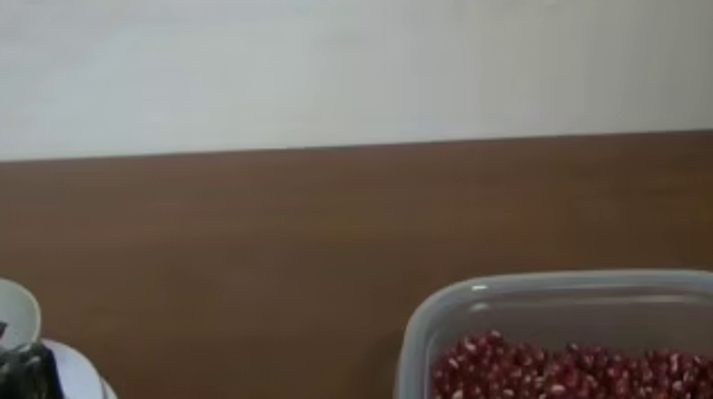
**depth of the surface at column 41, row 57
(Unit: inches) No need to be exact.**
26 inches

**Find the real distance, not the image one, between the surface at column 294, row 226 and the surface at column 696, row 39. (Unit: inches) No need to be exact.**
14 inches

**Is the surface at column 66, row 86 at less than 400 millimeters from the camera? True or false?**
False

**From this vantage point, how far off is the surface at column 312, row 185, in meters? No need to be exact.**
0.60 meters

